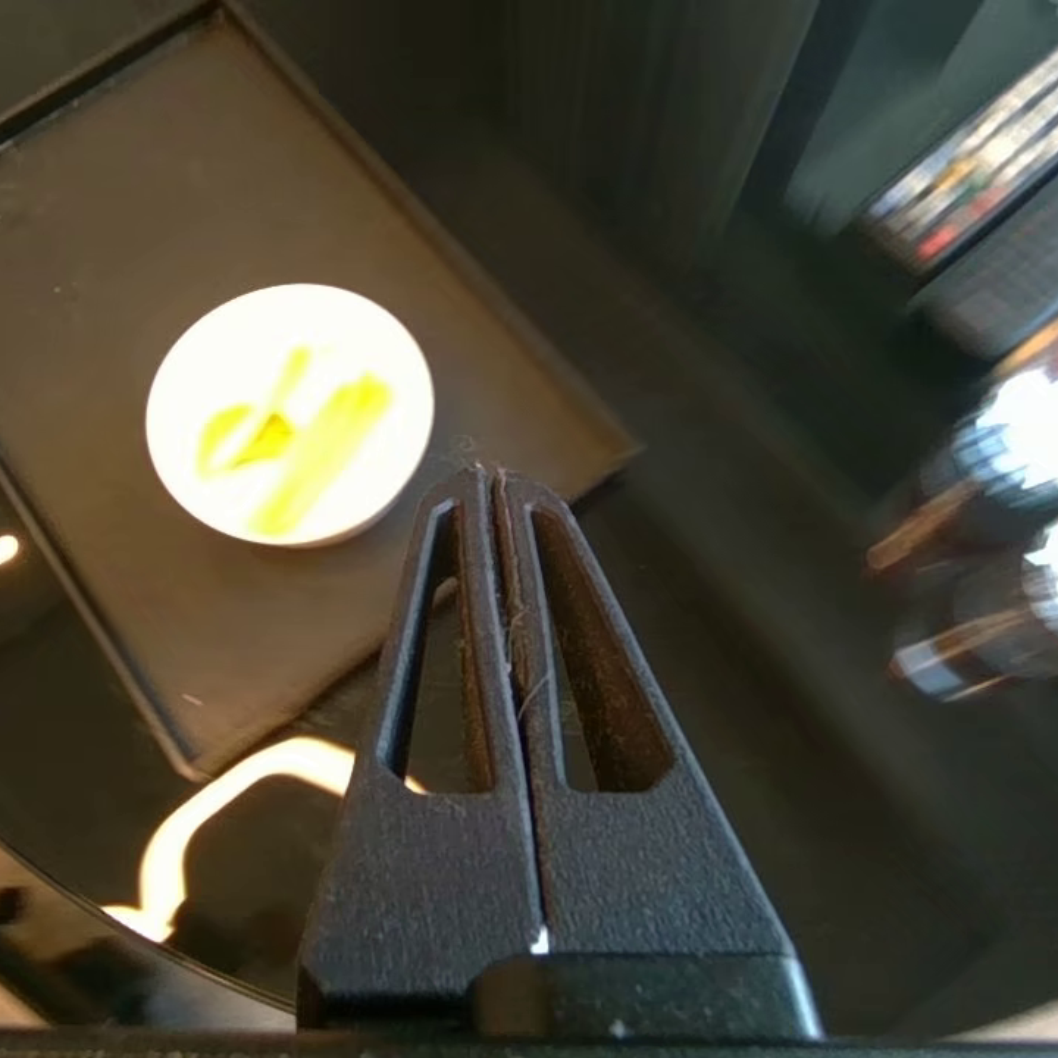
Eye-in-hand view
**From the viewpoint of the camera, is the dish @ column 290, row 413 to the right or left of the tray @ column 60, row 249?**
right

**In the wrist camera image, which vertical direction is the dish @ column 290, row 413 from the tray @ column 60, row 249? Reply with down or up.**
down

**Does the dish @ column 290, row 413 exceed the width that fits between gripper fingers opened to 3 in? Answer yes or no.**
Yes.

